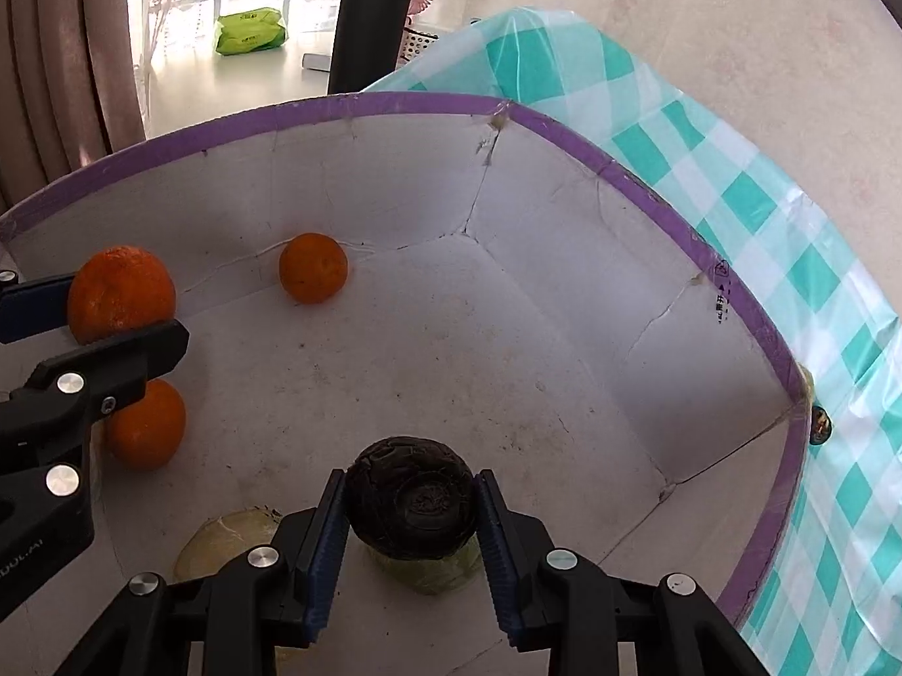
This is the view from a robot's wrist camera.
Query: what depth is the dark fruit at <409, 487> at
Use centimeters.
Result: 11
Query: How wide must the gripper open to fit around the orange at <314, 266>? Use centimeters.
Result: 4
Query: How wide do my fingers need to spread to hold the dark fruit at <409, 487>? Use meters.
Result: 0.04
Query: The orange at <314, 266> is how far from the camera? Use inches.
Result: 9
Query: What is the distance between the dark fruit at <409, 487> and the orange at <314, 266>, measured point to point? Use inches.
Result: 6
